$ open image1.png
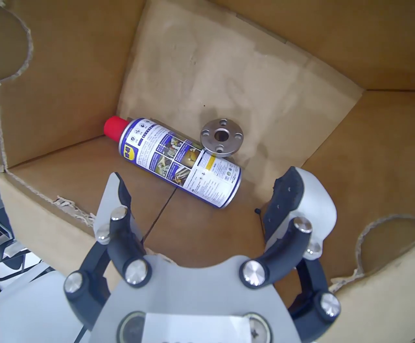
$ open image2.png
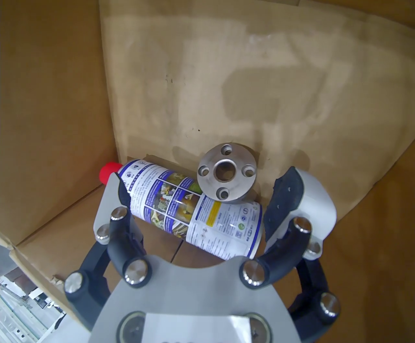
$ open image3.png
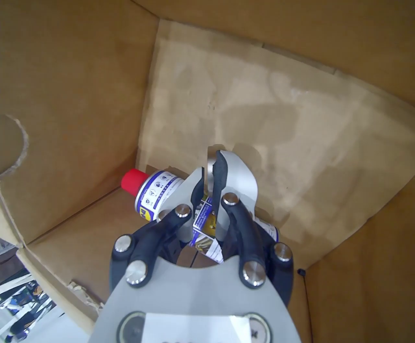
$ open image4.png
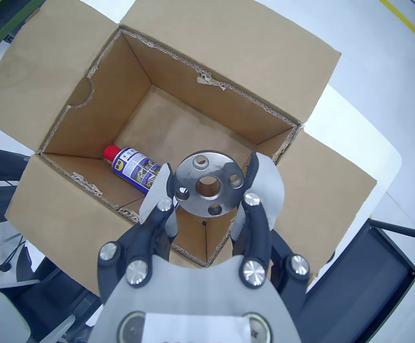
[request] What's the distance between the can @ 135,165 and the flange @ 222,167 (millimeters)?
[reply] 240 mm
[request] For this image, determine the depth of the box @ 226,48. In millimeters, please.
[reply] 204 mm
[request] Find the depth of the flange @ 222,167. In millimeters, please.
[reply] 106 mm
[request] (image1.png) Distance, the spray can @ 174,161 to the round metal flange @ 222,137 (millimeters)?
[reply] 70 mm
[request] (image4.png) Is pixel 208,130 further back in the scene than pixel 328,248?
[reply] yes
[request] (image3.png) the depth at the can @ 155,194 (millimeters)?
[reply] 167 mm
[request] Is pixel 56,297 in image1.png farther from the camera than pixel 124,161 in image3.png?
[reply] yes
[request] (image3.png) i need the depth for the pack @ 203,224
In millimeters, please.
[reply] 155 mm
